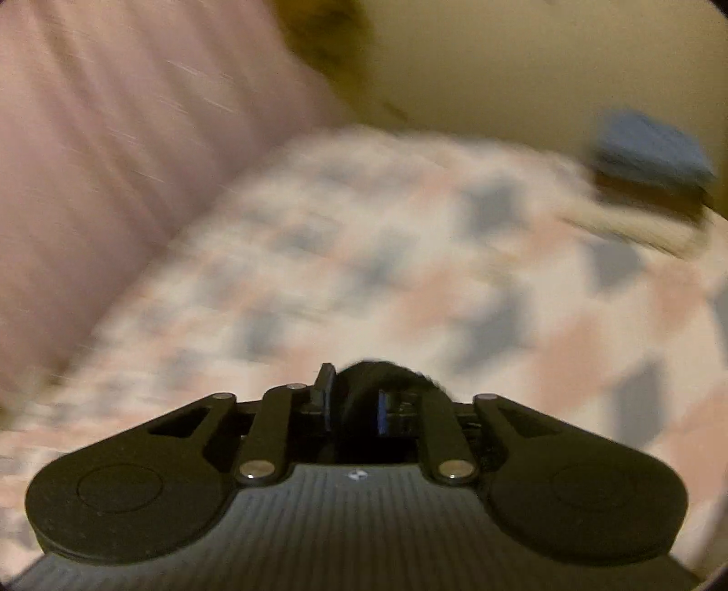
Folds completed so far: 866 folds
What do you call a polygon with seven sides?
A heptagon
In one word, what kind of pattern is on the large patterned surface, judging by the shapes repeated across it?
Diamonds
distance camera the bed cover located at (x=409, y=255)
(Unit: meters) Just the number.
0.603
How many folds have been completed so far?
866 folds have been completed so far.
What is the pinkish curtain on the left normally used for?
A curtain is normally used to block light or give privacy.
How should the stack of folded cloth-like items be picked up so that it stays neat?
Support it from underneath
